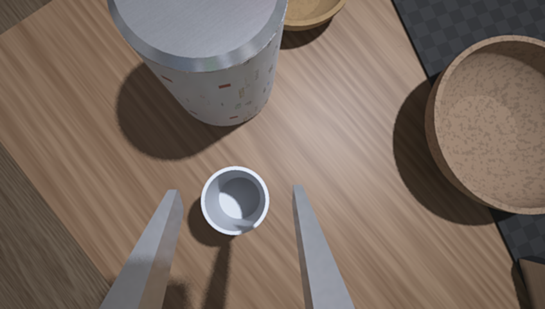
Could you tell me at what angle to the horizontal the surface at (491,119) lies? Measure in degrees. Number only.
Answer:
0
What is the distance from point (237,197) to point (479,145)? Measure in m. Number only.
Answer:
0.19
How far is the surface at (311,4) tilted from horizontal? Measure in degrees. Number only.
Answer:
0
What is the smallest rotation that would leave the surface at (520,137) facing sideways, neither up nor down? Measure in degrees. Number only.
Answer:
63
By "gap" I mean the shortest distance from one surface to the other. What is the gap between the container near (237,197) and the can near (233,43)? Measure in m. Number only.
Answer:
0.03
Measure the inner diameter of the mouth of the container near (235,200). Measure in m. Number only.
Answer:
0.03
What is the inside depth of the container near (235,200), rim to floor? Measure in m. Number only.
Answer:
0.05
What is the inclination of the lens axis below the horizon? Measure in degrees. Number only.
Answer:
83
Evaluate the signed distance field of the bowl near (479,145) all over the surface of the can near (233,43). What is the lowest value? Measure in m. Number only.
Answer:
0.10
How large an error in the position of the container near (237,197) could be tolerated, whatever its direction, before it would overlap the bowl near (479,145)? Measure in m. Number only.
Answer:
0.11
